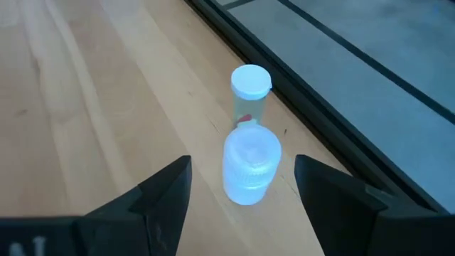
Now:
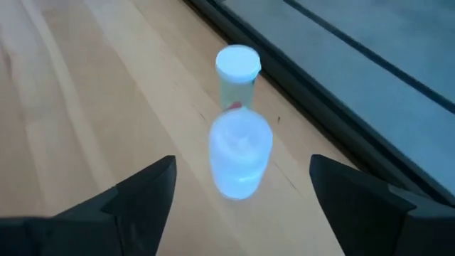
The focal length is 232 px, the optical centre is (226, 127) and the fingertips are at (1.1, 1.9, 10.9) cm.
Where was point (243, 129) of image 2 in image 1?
[254, 143]
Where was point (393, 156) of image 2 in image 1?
[388, 169]
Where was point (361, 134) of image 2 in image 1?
[360, 148]
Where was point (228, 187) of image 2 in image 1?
[237, 194]
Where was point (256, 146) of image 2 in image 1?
[265, 158]
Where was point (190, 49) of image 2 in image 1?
[202, 60]
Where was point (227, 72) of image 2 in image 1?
[241, 90]
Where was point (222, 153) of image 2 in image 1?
[234, 164]
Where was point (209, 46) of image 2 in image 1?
[219, 57]
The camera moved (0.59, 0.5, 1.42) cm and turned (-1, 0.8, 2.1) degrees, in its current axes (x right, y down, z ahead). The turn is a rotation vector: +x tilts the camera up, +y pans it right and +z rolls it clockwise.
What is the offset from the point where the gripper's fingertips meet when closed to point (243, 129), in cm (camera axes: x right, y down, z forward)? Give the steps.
Match in image 1: (254, 143)
Lens distortion: small
Without the rotation = (254, 143) rotated by (1, -0.8, -2.1) degrees = (251, 138)
Shift in y = 138 - 129 = 9 px, too small to triangulate
Depth ≈ 11.2 cm
Right of the camera = (x - centre x) · depth / focal length = (243 - 226) · 11.2 / 232 = 0.8 cm
Down from the camera = (y - centre y) · depth / focal length = (129 - 127) · 11.2 / 232 = 0.1 cm
From the fingertips = (right, down, depth) - fingertips = (0.8, 0.1, 11.2) - (1.1, 1.9, 10.9) = (-0.3, -1.8, 0.3) cm
Would the fingertips close on that exact spot? maybe
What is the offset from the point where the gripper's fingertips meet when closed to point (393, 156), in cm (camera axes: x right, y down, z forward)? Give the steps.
Match in image 1: (388, 169)
Lens distortion: small
Without the rotation = (388, 169) rotated by (1, -0.8, -2.1) degrees = (384, 159)
Shift in x = 384 - 393 = -9 px, too small to triangulate
Depth ≈ 15.2 cm
Right of the camera ≈ 11.1 cm
Down from the camera ≈ 2.0 cm
From the fingertips = (right, down, depth) - fingertips = (11.1, 2.0, 15.2) - (1.1, 1.9, 10.9) = (10.0, 0.1, 4.3) cm
Would the fingertips close on that exact spot? no
